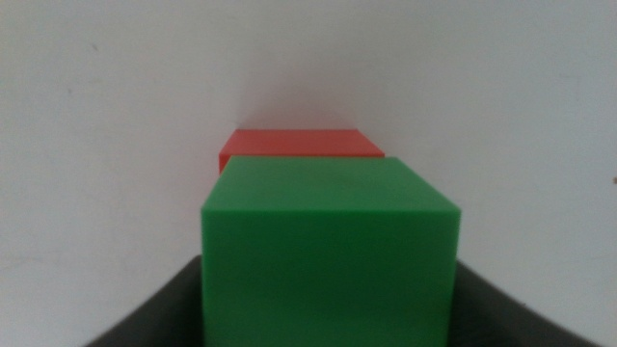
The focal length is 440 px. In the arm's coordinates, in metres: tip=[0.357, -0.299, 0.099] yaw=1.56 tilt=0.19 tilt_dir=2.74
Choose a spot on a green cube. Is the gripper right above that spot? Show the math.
Green cube: pixel (331, 230)
Spot straight below the gripper: (327, 280)
Gap right in the picture: about -0.001 m
Gap up in the picture: about 0.024 m
Picture right, in the arm's axes = (cos(yaw), sin(yaw)) = (cos(1.56), sin(1.56)) = (0.011, 1.000)
Picture up, in the arm's axes = (-sin(yaw), cos(yaw)) = (-1.000, 0.011)
Move = gap right * picture right + gap up * picture up = -0.001 * (0.011, 1.000) + 0.024 * (-1.000, 0.011) = (-0.024, -0.001) m
Target = tip + move = (0.357, -0.299) + (-0.024, -0.001) = (0.333, -0.300) m
Distance to move = sqrt((-0.024)^2 + (-0.001)^2) = 0.024 m
Lined up (within 0.02 m)? 0.024 >= 0.02, so no
